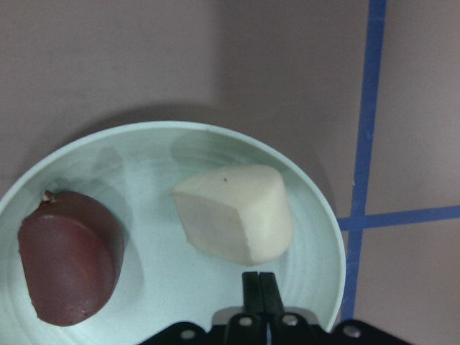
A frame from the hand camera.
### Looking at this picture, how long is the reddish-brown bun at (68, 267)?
6.5 cm

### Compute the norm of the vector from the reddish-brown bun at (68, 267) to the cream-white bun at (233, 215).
7.9 cm

